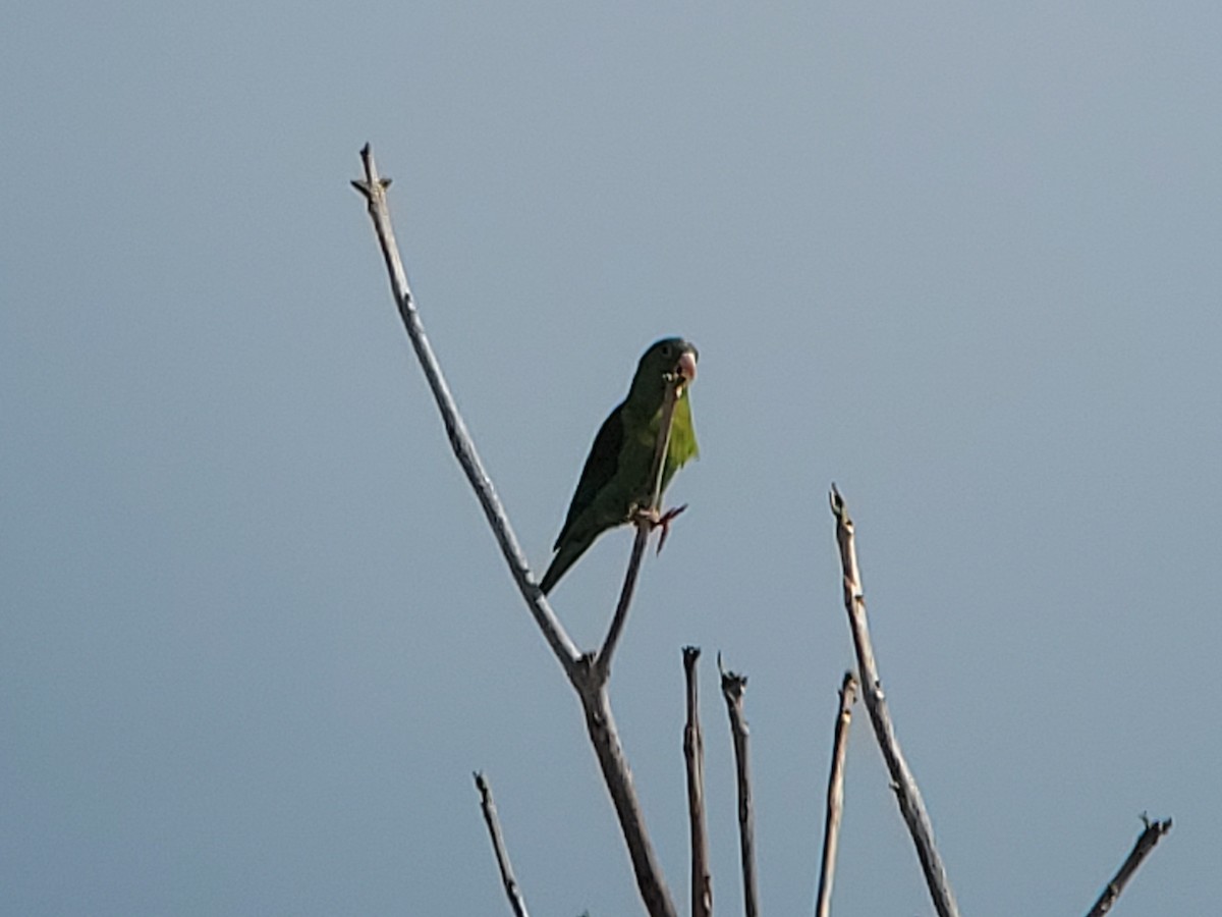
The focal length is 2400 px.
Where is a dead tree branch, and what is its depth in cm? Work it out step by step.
Pixel: (454, 418)
Opposite edges: (363, 151), (568, 671)
Span in the image = sqrt((568 - 363)**2 + (671 - 151)**2) = 559 px
True span ~ 33.0 cm
Depth = focal length * true span / span in the image = 2400 * 33.0 / 559 = 141.7 cm
